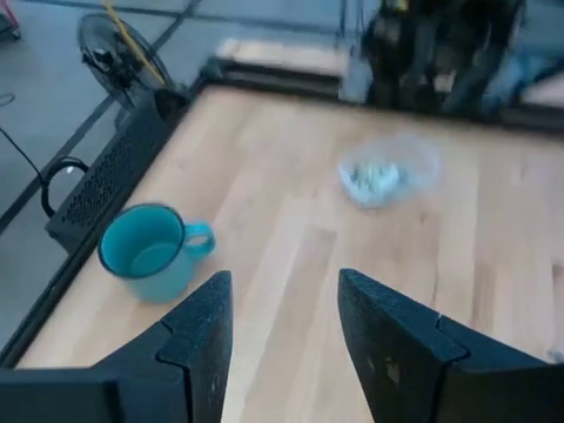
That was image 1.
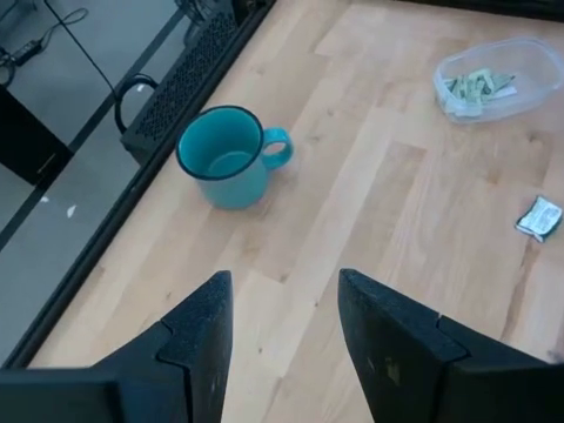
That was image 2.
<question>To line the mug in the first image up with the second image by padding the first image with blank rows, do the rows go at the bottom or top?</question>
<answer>bottom</answer>
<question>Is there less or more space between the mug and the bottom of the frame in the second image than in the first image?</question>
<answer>more</answer>
